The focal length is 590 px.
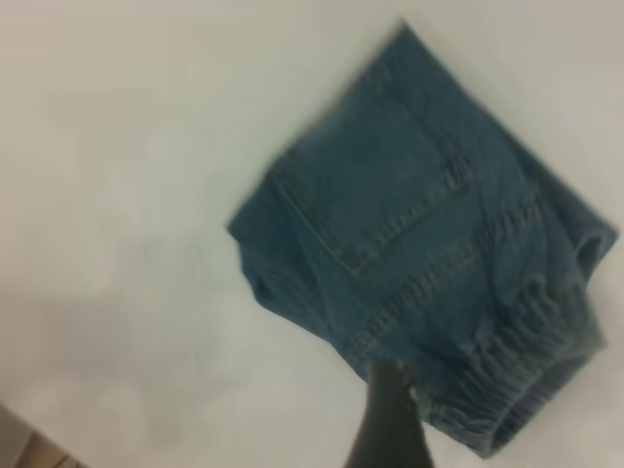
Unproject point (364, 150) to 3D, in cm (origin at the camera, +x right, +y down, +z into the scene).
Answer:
(4.4, -6.8, 45.4)

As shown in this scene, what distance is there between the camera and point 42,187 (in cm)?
54.0

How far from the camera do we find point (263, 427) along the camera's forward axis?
19.24 inches

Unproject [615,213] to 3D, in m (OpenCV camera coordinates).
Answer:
(0.236, -0.020, 0.458)

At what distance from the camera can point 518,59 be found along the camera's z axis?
0.48 metres

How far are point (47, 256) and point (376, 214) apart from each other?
301 millimetres

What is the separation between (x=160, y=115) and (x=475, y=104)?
0.27 m

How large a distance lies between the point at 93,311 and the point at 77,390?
6.9 cm

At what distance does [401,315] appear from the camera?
0.43 m

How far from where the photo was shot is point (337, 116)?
0.47m

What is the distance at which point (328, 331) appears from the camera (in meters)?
0.45

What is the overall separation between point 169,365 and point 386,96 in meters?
0.29

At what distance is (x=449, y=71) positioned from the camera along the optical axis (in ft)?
1.55

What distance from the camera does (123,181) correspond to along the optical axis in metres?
0.53

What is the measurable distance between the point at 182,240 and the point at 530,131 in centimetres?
29.8

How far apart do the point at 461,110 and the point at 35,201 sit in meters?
0.38

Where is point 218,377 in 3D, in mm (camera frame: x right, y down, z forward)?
(-74, 117, 499)

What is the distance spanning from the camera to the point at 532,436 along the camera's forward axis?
0.46 m
